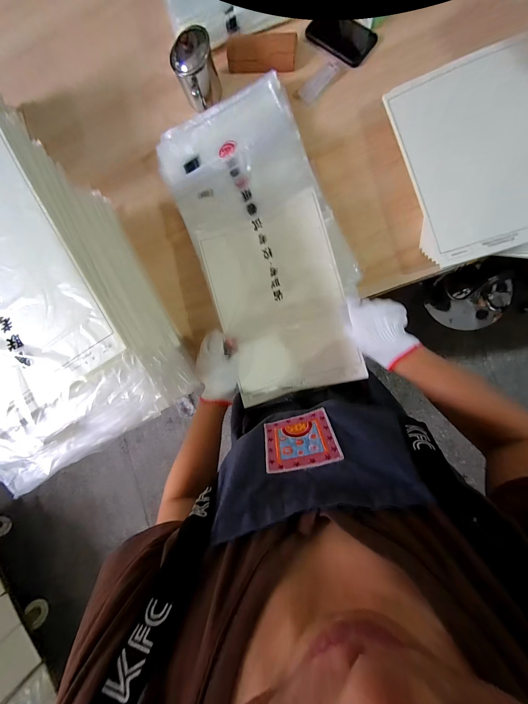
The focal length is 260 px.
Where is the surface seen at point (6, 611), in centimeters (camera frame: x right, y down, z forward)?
(-131.3, 131.9, 130.8)

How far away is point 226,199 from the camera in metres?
0.533

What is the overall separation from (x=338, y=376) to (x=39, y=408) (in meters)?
0.459

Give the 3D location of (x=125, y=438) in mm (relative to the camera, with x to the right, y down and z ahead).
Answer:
(-837, 521, 1553)

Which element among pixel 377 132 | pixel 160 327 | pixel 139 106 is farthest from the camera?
pixel 139 106

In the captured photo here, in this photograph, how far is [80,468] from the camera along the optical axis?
63.27 inches

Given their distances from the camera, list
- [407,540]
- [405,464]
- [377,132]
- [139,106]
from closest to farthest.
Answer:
1. [407,540]
2. [405,464]
3. [377,132]
4. [139,106]

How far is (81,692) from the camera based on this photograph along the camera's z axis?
6.24 inches

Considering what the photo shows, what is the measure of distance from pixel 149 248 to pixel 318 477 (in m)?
0.624

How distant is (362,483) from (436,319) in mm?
1297

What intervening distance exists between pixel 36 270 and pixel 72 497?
187.8 cm

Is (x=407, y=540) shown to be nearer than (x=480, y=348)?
Yes

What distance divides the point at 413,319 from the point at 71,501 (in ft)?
7.542

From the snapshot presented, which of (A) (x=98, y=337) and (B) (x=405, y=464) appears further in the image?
(A) (x=98, y=337)

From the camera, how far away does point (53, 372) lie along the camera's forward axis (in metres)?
0.334

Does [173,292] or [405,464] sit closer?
[405,464]

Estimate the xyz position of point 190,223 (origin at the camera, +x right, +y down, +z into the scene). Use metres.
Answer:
(-0.162, -0.284, 0.567)

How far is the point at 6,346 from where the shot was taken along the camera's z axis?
1.118 feet

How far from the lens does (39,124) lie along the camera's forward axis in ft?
2.202

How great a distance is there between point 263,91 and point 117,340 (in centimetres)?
61.1

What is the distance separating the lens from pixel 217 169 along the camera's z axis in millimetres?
558

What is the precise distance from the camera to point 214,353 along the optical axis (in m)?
0.470

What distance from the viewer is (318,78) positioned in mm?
566
